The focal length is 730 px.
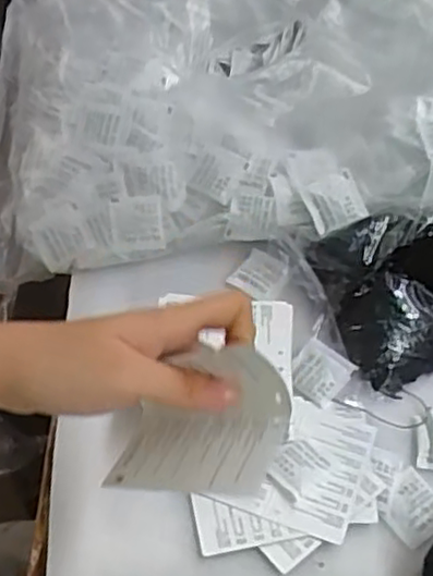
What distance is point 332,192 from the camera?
56.4cm

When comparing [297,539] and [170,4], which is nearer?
[297,539]

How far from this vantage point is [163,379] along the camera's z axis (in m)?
0.328

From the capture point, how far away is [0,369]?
31.6 cm

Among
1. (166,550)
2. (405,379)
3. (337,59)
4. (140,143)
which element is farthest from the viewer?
(337,59)

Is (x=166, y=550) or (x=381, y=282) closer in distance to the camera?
(x=166, y=550)

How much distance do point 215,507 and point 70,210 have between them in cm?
25.4

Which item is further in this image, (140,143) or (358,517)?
(140,143)

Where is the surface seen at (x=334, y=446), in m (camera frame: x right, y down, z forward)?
(0.079, 0.106, 0.481)

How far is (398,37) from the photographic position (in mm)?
712

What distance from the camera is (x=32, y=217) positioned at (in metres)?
0.577

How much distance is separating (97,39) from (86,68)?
35 millimetres

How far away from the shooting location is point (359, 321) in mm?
523

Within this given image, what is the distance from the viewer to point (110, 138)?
57.8 cm

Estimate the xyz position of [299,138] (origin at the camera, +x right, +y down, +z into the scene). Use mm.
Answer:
(67, -120, 595)

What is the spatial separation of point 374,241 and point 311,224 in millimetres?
51

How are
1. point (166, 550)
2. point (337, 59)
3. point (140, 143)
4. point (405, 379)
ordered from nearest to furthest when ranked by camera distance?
point (166, 550), point (405, 379), point (140, 143), point (337, 59)

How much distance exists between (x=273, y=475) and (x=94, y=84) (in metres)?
0.338

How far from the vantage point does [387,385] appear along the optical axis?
0.513m

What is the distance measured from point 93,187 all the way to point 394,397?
0.276 metres

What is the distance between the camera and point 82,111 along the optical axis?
0.592m

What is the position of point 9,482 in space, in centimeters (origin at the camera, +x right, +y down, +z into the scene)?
(-21.2, 20.0, 74.1)

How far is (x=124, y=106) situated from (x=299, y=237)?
6.77 inches
